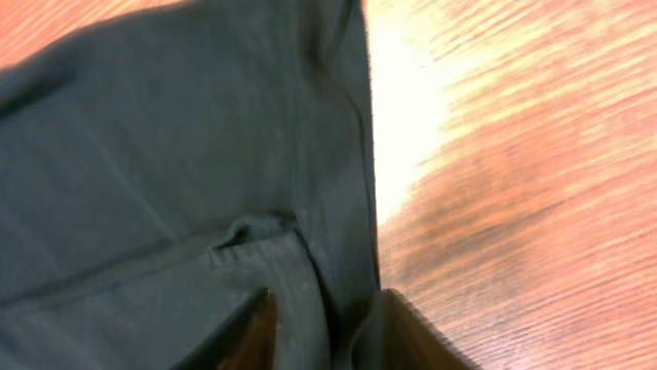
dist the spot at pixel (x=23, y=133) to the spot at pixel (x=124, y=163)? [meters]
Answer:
~0.080 m
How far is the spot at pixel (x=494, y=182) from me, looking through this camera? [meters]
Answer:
~0.145 m
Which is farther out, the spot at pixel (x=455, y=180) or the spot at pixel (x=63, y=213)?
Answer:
the spot at pixel (x=63, y=213)
